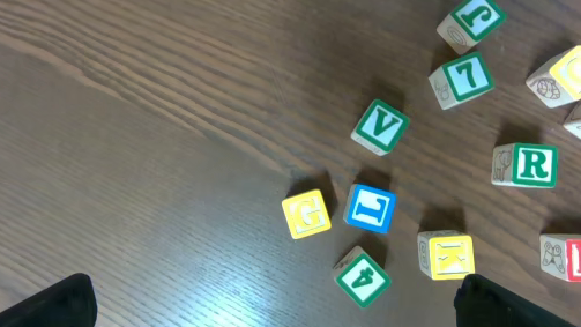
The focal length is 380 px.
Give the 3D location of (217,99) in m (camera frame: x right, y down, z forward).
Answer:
(-0.062, -0.054, 0.314)

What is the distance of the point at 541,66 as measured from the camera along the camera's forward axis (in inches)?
12.00

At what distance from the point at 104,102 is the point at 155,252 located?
137mm

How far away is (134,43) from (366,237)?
0.843 feet

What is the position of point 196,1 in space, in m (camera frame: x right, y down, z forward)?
(-0.081, -0.140, 0.320)

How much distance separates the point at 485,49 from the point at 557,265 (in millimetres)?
172

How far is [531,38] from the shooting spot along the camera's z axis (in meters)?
0.306

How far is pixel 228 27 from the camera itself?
31.7 cm

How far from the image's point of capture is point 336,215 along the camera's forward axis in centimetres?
30.5

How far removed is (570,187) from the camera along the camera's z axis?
0.299m

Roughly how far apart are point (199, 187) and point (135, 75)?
0.113 meters

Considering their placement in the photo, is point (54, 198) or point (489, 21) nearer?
point (489, 21)

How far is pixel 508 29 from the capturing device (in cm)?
30.7

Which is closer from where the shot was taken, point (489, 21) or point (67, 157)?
point (489, 21)

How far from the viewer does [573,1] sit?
0.306 meters

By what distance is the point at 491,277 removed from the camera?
0.298m

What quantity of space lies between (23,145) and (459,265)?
0.370 metres

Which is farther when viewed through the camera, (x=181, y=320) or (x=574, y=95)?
(x=181, y=320)

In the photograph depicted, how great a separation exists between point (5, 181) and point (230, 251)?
0.212m

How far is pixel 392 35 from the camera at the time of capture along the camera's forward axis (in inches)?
12.25

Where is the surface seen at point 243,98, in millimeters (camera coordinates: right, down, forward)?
(-40, -54, 313)
